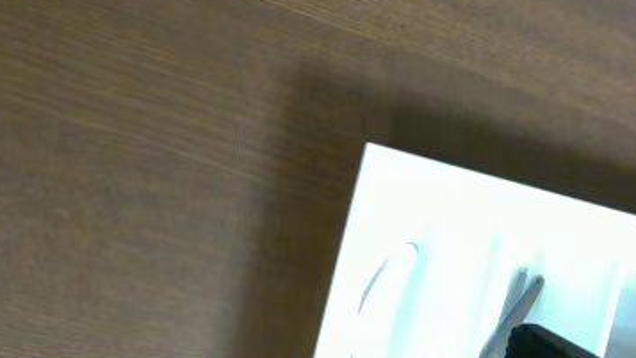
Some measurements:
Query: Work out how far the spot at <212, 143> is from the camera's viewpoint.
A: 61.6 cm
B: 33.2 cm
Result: B
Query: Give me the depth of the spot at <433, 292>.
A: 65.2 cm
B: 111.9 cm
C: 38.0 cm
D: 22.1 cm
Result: C
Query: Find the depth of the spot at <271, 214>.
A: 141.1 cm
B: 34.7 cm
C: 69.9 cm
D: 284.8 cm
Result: B
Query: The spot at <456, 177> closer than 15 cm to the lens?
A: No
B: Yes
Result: A
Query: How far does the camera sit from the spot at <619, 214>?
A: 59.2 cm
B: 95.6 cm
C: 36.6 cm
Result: C
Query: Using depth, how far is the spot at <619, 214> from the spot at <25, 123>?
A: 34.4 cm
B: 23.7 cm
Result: A
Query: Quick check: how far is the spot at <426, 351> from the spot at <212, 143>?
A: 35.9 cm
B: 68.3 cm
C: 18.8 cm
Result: C
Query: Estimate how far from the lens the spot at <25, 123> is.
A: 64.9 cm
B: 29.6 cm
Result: B
